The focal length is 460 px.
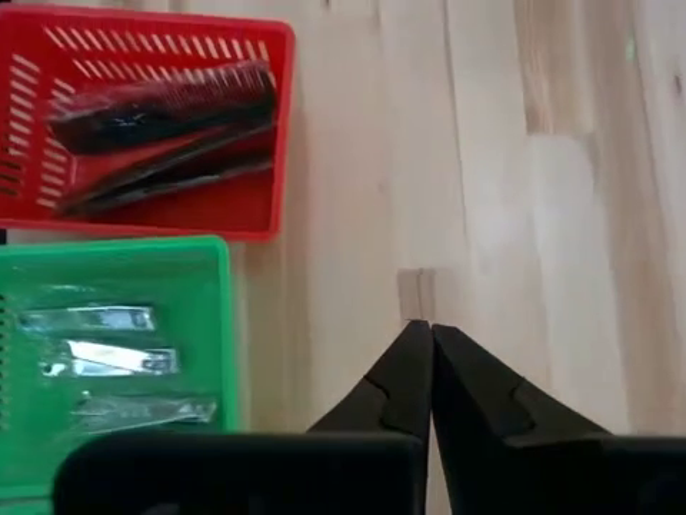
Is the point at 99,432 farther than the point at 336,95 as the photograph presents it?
No

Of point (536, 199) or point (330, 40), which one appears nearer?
point (536, 199)

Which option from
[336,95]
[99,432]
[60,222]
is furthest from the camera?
[336,95]

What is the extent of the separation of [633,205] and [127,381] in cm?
31.9

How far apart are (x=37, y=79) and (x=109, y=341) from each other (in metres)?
0.15

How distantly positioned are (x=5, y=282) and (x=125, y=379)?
8.2cm

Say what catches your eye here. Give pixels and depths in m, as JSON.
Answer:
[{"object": "red tray", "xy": [127, 130], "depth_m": 0.288}, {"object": "green tray", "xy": [79, 358], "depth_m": 0.276}]

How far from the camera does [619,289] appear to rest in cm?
26.7

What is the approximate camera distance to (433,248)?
0.28 metres

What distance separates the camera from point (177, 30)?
0.25 metres

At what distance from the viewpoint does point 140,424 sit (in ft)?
0.86

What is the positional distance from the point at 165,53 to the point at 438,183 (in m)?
0.17

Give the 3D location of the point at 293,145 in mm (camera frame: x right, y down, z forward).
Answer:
(-29, -69, 291)

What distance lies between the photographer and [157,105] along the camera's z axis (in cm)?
27.8

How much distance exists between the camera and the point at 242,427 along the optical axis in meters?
0.27

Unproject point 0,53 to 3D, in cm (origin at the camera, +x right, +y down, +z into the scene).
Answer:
(-17.1, -10.3, 25.1)

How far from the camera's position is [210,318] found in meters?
0.28

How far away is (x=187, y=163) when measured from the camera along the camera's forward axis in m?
0.27
